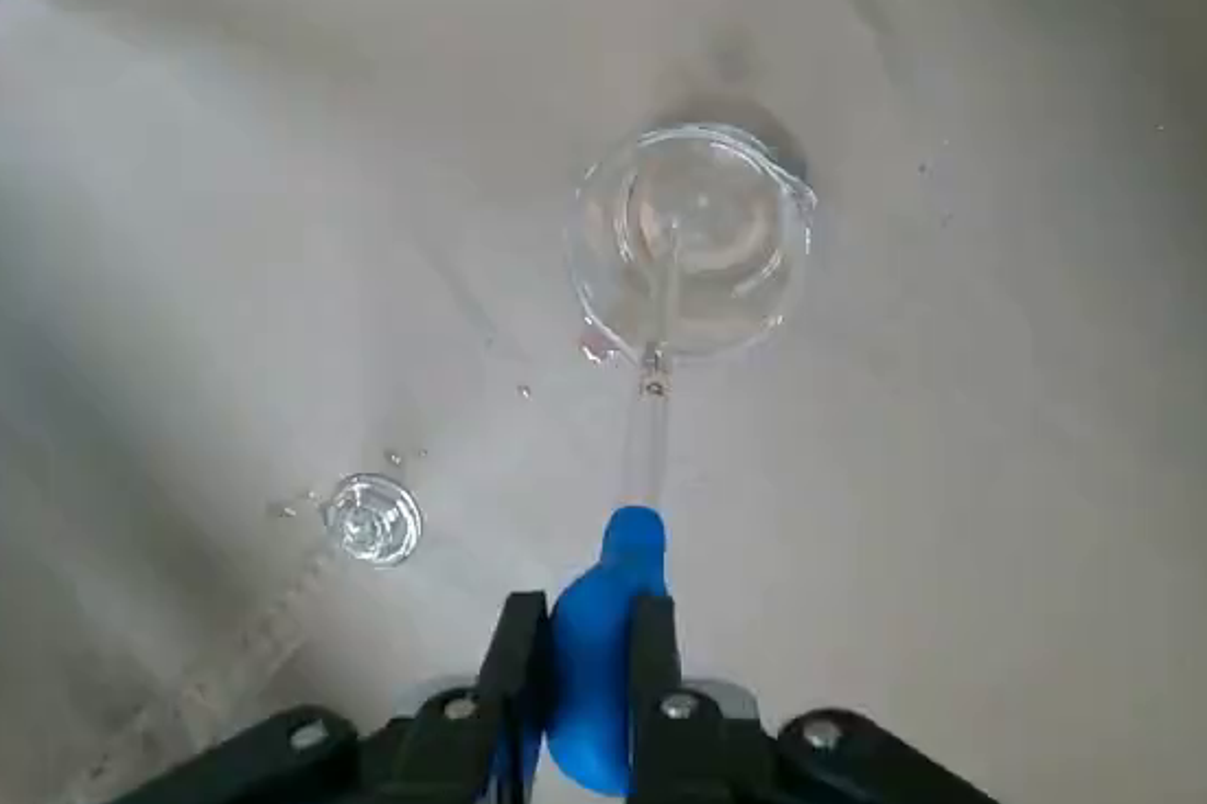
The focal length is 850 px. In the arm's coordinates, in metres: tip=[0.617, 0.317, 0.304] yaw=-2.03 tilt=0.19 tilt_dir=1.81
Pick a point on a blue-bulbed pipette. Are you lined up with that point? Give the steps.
Blue-bulbed pipette: pixel (590, 664)
Going straight down, the gripper lands at: (593, 633)
Offset right in the image ≈ 0.002 m
Offset up in the image ≈ 0.004 m
Image right, in the arm's axes = (cos(yaw), sin(yaw)) = (cos(-2.03), sin(-2.03)) = (-0.443, -0.896)
Image up, in the arm's axes = (-sin(yaw), cos(yaw)) = (0.896, -0.443)
Move = offset right × image right + offset up × image up = 0.002 × (-0.443, -0.896) + 0.004 × (0.896, -0.443) = (0.003, -0.004) m
Target = tip + move = (0.617, 0.317) + (0.003, -0.004) = (0.620, 0.313) m
Length of the move = √(0.003² + (-0.004)²) = 0.005 m
Lined up (within 0.02 m)? 0.005 < 0.02, so yes
